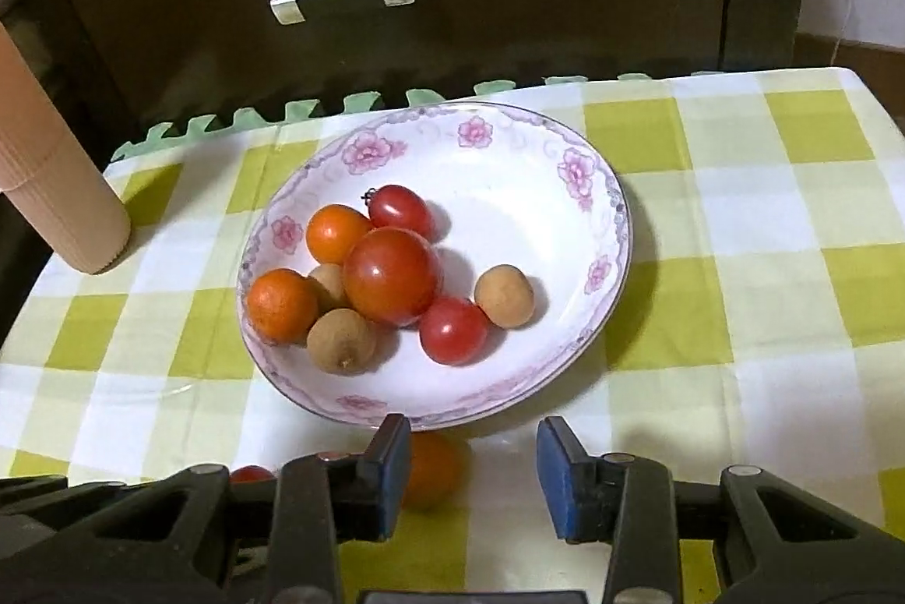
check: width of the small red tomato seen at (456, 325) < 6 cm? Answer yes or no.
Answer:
yes
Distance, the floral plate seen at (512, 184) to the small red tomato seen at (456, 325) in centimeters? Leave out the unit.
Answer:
9.7
